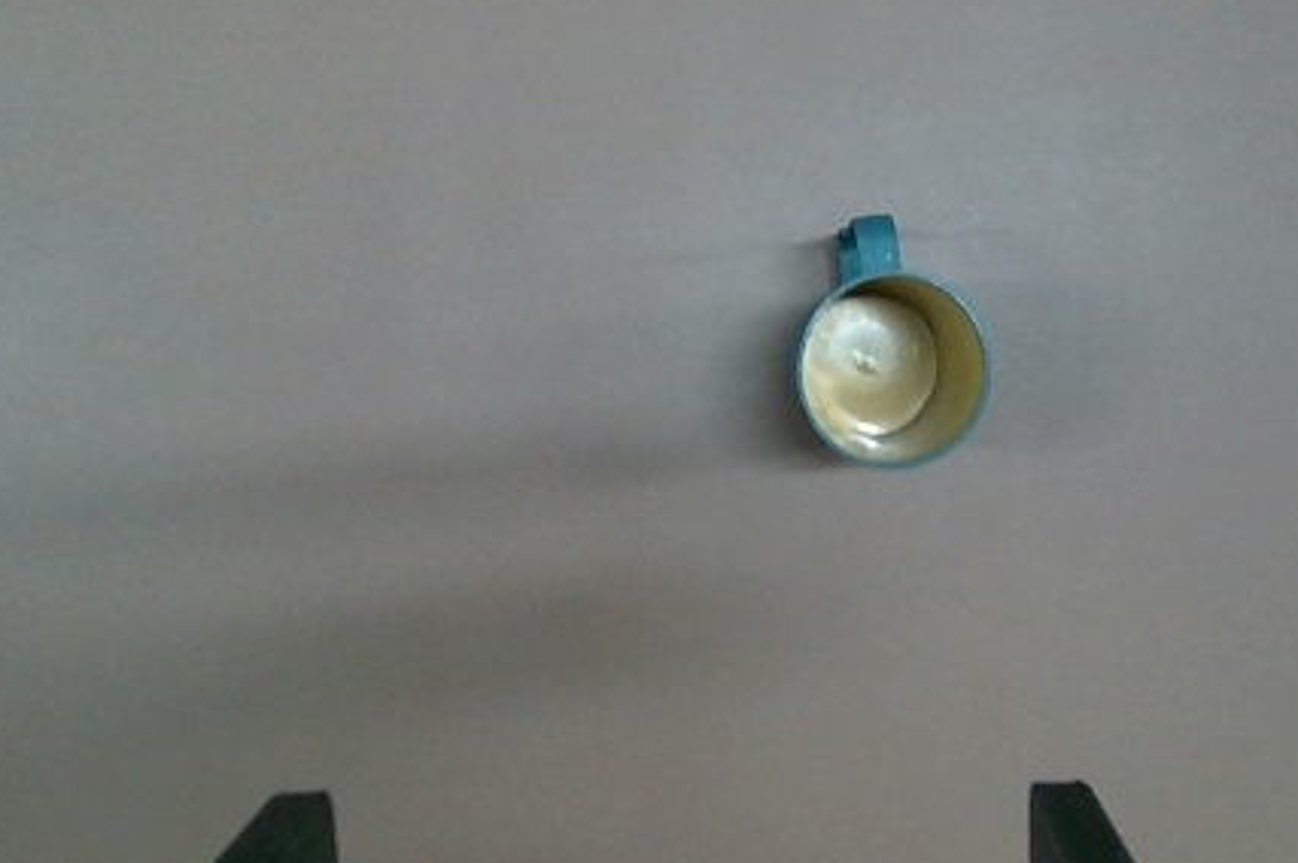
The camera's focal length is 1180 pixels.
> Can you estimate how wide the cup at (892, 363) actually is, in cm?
approximately 8.8cm
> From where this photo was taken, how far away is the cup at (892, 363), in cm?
approximately 58.3cm
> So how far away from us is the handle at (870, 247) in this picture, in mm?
approximately 526mm
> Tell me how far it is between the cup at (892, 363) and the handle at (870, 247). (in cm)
approximately 7.8cm
